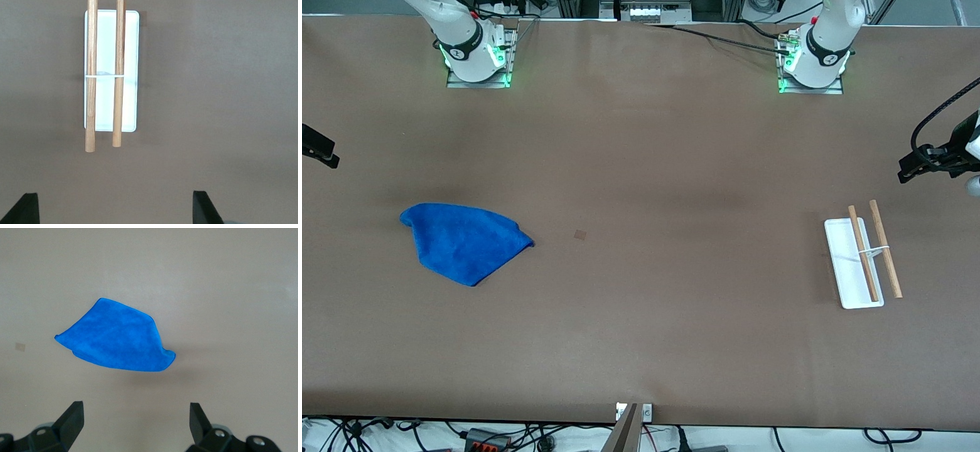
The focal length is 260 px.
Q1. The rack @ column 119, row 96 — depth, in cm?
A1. 42.8

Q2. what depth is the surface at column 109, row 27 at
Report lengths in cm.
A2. 49.9

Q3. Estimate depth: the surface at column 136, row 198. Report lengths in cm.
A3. 56.8

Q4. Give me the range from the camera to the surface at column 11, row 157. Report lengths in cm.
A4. 53.8

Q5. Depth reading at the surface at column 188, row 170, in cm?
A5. 56.3

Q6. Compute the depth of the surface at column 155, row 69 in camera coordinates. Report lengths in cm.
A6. 52.0

